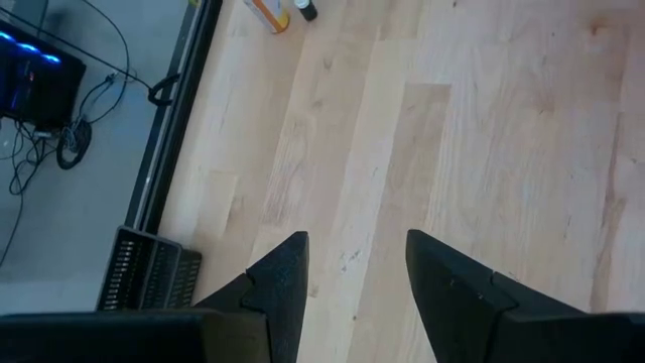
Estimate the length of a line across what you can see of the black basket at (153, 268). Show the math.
Physical span ≈ 11.2 cm
Edge pixels: (108, 267), (194, 289)
Span in the image = sqrt((194 - 108)^2 + (289 - 267)^2) = 89 px
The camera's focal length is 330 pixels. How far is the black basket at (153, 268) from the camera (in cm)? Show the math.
Depth = focal length * physical span / span in the image = 330 * 11.2 / 89 = 41.5 cm
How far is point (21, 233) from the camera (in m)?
1.992
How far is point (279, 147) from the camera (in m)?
0.400
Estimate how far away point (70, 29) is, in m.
2.180
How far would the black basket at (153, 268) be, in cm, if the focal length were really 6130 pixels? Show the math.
Depth = focal length * physical span / span in the image = 6130 * 11.2 / 89 = 771.4 cm
